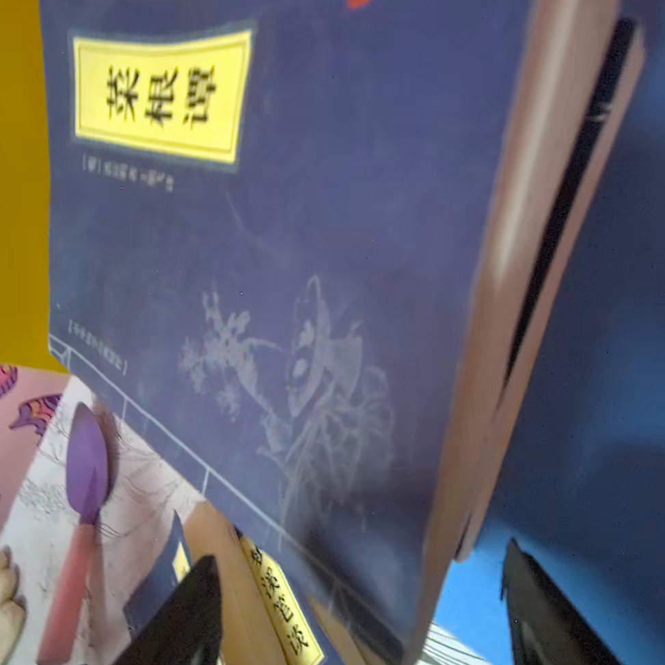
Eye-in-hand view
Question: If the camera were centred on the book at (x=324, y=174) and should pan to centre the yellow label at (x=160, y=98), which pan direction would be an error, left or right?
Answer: right

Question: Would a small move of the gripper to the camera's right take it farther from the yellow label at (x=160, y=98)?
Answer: yes

